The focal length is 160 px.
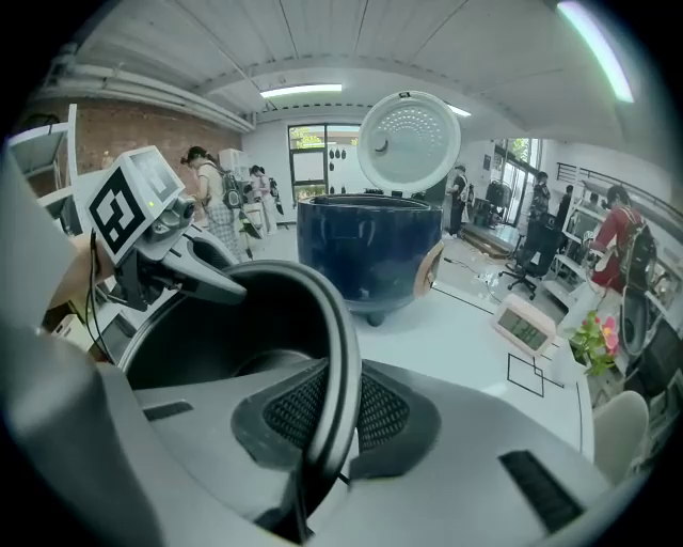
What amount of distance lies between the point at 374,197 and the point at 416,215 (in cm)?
23.2

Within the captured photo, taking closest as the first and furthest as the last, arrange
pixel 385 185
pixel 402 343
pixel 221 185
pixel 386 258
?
pixel 386 258 < pixel 402 343 < pixel 385 185 < pixel 221 185

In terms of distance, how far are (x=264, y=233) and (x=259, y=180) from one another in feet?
3.604

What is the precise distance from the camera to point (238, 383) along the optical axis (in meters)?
0.062

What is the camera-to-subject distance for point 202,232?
15.9 cm

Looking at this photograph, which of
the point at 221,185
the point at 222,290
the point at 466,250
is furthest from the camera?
the point at 466,250

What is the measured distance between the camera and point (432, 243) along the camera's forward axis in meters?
0.214

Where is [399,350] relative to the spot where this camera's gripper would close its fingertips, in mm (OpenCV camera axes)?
(106, 71, 144)

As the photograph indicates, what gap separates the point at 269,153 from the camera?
3136 mm

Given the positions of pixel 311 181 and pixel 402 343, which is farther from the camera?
pixel 311 181

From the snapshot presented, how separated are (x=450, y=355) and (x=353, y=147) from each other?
176.68 inches

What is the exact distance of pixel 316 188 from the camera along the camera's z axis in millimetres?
3813

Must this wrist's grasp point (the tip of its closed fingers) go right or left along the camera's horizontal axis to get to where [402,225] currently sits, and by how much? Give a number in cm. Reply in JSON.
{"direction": "right", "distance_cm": 8.4}

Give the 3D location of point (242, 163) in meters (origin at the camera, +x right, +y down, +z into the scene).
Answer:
(-2.069, -2.390, 2.660)

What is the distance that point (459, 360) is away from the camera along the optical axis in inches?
8.74

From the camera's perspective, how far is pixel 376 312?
268 mm

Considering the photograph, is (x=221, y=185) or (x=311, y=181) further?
(x=311, y=181)

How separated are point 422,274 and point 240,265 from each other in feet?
0.780

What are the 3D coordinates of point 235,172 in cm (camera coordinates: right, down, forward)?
(-205.5, -204.0, 246.6)

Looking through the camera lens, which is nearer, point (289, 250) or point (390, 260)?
point (390, 260)

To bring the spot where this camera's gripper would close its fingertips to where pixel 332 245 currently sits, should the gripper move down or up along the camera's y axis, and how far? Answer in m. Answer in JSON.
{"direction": "up", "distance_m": 0.098}

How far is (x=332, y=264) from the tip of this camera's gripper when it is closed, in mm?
149

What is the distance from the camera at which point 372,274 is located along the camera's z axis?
0.729 ft

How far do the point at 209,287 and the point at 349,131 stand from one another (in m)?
4.542

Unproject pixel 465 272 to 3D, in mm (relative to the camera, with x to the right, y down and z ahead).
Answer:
(1769, -67, 1959)

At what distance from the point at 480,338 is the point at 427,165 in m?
0.392

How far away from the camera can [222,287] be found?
0.448 ft
